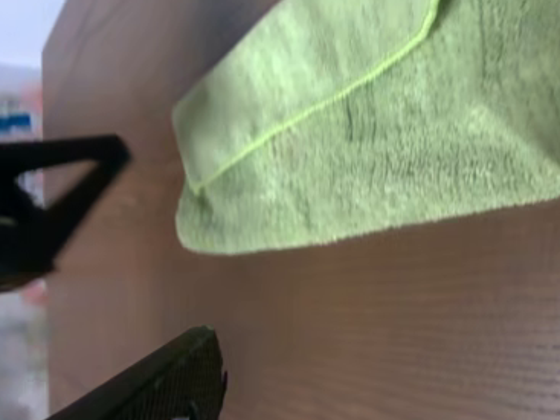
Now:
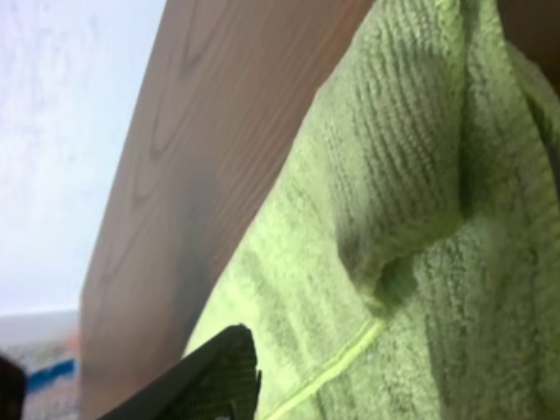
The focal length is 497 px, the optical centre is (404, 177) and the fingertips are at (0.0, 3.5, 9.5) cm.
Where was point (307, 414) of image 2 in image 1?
[334, 119]
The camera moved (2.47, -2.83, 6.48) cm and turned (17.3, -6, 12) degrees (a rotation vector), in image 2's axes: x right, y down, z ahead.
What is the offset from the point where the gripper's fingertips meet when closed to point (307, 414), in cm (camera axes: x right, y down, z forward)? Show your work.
In image 1: (334, 119)
Lens distortion: small
With the camera's turn undone = (334, 119) rotated by (-17.3, 6, -12) degrees = (391, 280)
Shift in y = 280 - 414 = -134 px
Pixels from centre = 280 - 177 = 103 px
Depth = (focal length * move down - pixels from centre * move ahead) / shift = (497 * (-2.83) - 103 * 6.48) / (-134) = (-1406.51 - 667.44) / (-134) = -2073.95 / (-134) = 15.5 cm
Right of the camera = (x - centre x) * depth / focal length = (307 - 404) * 15.5 / 497 = -3.0 cm
Down from the camera = (y - centre y) * depth / focal length = (414 - 177) * 15.5 / 497 = 7.4 cm
Offset = (right, down, depth) - fingertips = (-3.0, 7.4, 15.5) - (0.0, 3.5, 9.5) = (-3.0, 3.9, 6.0) cm
Between the fingers? no
